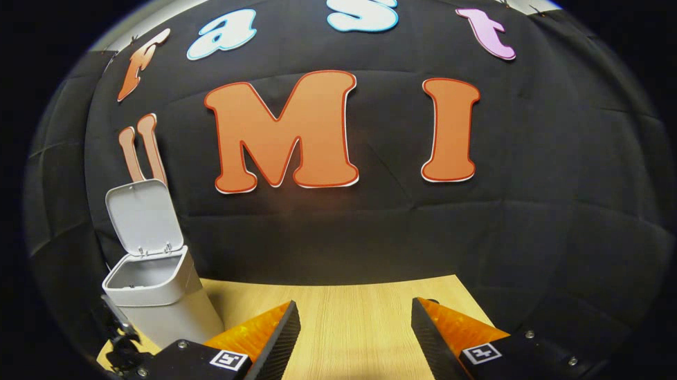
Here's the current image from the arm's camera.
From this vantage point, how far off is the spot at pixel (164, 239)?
The camera is 40.7 cm from the spot at pixel (164, 239).

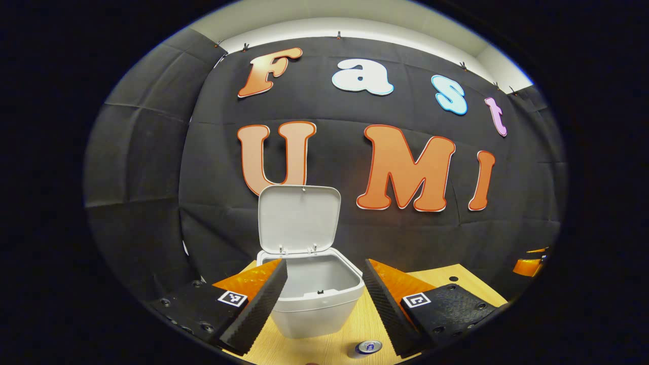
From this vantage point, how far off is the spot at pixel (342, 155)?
The camera is 51.8 cm from the spot at pixel (342, 155).

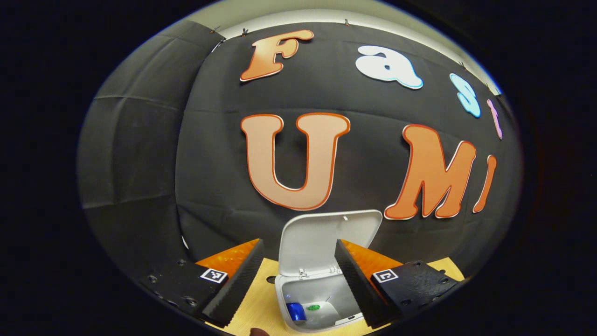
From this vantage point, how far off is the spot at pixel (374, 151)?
The camera is 35.0 cm from the spot at pixel (374, 151).

